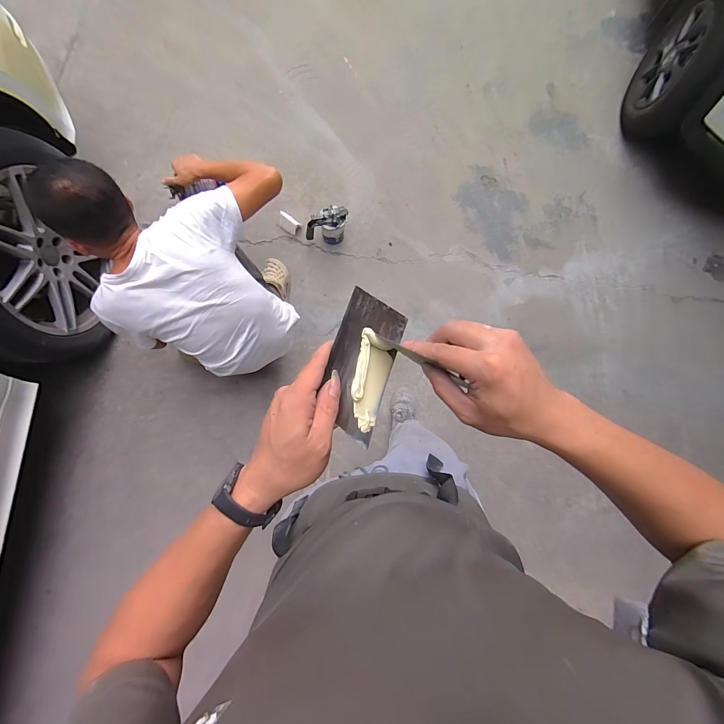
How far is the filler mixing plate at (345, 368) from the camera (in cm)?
32.9
